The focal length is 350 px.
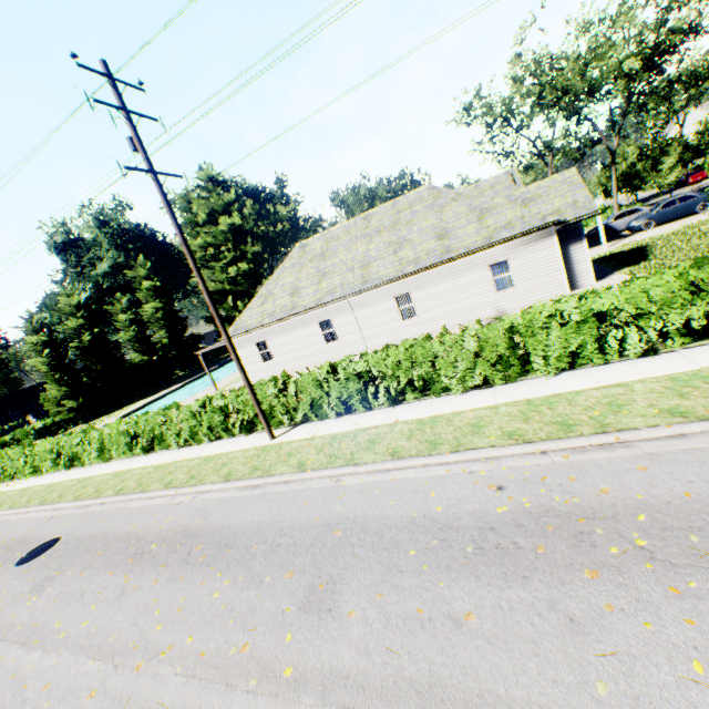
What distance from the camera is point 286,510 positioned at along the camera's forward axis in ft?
25.9

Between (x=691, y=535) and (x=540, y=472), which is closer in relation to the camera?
(x=691, y=535)

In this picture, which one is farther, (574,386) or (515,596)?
(574,386)

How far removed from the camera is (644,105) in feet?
99.1

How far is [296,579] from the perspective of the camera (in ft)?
19.0

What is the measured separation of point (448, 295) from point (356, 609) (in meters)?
15.9

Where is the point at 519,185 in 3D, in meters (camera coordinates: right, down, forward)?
(12.52, -12.85, 26.97)

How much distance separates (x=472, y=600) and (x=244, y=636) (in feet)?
10.8

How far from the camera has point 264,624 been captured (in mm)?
5203

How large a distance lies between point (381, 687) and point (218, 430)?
1213 centimetres

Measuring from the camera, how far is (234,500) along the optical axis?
921cm

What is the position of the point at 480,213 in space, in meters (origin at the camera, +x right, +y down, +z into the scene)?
(6.46, -7.26, 18.22)

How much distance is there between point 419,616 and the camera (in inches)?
176

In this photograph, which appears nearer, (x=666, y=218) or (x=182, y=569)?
(x=182, y=569)

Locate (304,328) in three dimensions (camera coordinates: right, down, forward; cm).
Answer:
(-313, -162, 2203)

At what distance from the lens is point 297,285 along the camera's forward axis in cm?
2306

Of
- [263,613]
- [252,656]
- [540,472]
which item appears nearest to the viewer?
[252,656]

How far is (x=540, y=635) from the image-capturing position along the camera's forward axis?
380 centimetres

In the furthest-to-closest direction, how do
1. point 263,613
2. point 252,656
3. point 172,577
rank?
point 172,577
point 263,613
point 252,656

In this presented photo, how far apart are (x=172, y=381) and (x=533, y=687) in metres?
49.9

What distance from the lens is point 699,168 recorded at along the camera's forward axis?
163 ft

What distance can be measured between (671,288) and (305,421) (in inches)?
422

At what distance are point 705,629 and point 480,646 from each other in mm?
2100
